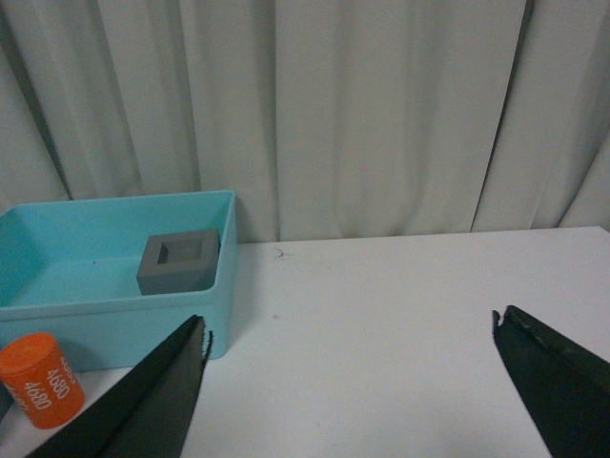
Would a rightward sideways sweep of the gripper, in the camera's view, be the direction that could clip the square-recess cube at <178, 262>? no
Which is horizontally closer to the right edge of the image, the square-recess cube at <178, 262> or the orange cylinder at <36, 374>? the square-recess cube
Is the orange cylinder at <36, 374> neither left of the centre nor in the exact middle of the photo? no
